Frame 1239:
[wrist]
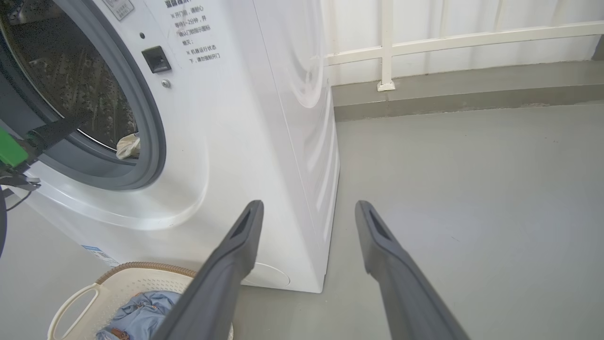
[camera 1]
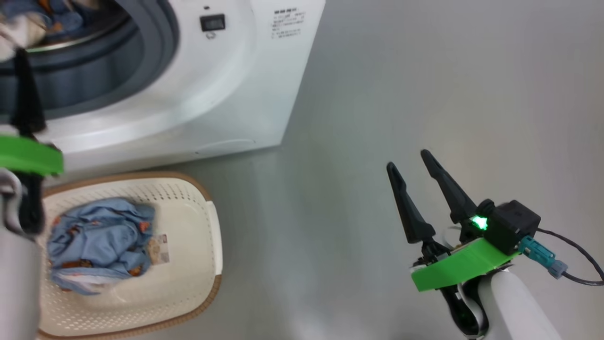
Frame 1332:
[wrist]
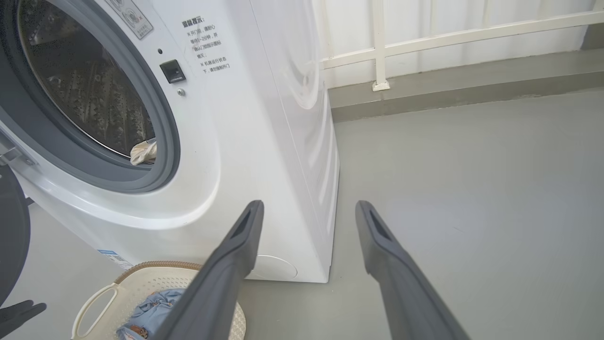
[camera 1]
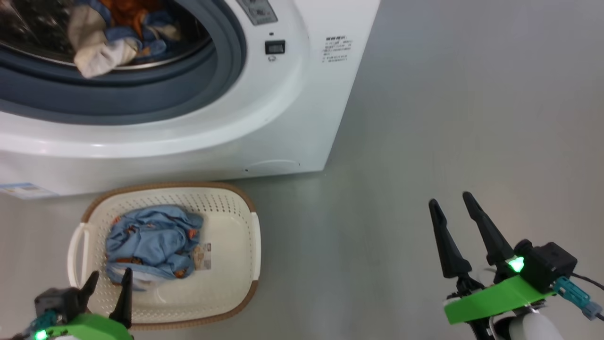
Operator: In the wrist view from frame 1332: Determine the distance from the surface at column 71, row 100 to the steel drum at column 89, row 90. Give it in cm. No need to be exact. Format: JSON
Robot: {"value_cm": 5}
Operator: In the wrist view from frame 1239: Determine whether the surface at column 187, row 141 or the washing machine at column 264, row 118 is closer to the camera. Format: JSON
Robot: {"value": "washing machine at column 264, row 118"}
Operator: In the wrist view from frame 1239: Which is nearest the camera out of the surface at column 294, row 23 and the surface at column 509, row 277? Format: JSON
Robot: {"value": "surface at column 294, row 23"}
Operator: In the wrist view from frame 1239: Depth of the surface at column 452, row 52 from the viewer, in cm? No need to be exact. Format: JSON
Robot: {"value_cm": 93}
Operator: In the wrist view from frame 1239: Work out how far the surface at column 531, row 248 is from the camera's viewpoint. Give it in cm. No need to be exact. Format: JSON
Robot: {"value_cm": 43}
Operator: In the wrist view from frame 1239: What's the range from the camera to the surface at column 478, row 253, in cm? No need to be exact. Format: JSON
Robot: {"value_cm": 45}
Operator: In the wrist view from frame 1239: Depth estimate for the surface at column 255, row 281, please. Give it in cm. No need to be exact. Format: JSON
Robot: {"value_cm": 45}
